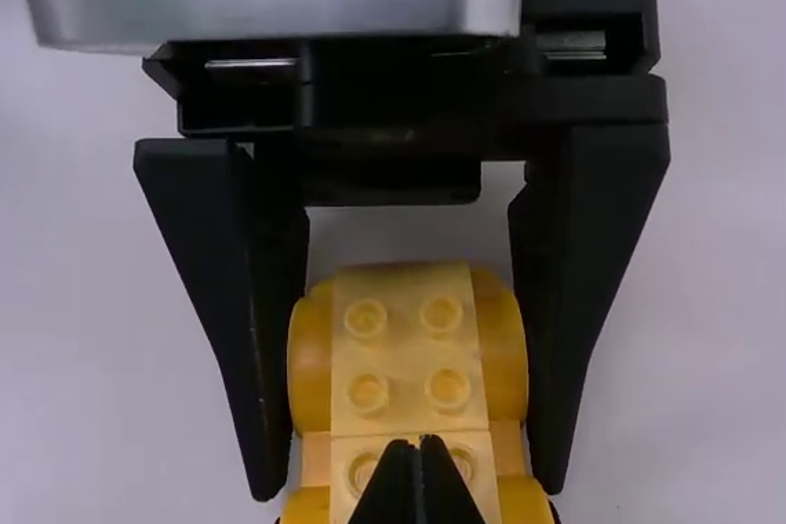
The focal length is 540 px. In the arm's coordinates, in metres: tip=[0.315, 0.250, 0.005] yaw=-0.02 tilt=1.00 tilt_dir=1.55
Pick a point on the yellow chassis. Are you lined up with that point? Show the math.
Yellow chassis: at (408, 363)
Where the gripper would land if lowered vertically: (416, 504)
Offset right in the image ≈ -0.001 m
Offset up in the image ≈ 0.020 m
Image right, in the arm's axes = (cos(yaw), sin(yaw)) = (cos(-0.02), sin(-0.02)) = (1.000, -0.020)
Image up, in the arm's axes = (-sin(yaw), cos(yaw)) = (0.020, 1.000)
Move = offset right * image right + offset up * image up = -0.001 * (1.000, -0.020) + 0.020 * (0.020, 1.000) = (-0.001, 0.020) m
Goal = tip + move = (0.315, 0.250) + (-0.001, 0.020) = (0.314, 0.270) m
Length of the move = sqrt((-0.001)^2 + 0.020^2) = 0.02002 m
Lined up (within 0.02 m)? 0.02002 >= 0.02, so no
